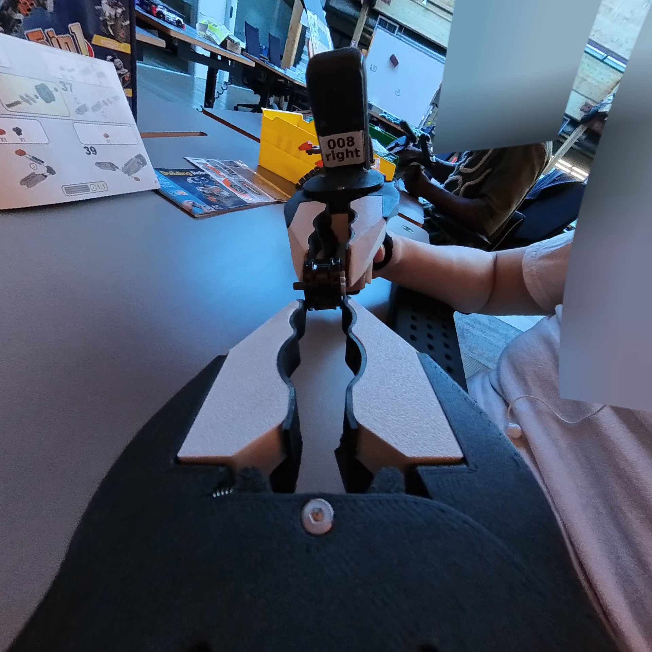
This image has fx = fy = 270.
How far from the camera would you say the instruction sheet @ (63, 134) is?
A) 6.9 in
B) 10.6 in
B
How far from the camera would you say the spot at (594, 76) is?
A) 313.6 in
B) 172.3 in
B
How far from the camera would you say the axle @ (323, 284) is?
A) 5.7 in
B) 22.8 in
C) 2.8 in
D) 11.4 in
A
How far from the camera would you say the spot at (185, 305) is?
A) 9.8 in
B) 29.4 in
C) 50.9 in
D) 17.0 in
A
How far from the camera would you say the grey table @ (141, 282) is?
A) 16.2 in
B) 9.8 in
B
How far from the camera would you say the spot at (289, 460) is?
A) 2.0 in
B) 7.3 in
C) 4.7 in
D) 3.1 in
B
